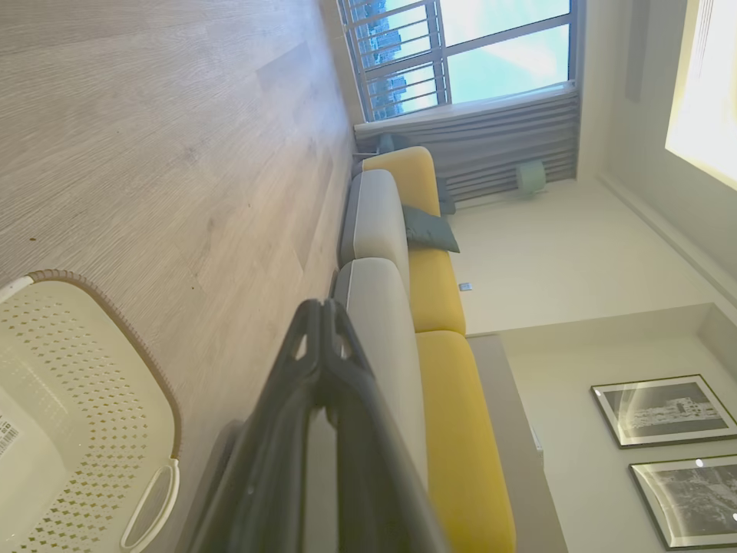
(1) Depth comparison between the spot at (240,30) and the spot at (408,276): which is farther?
Solution: the spot at (408,276)
(2) Given the spot at (586,405) and the spot at (111,422), return the one closer to the camera.
Solution: the spot at (111,422)
(3) Quick one: the spot at (506,495) or the long grey-and-yellow sofa seen at (372,215), which is farther out from the camera?
Solution: the long grey-and-yellow sofa seen at (372,215)
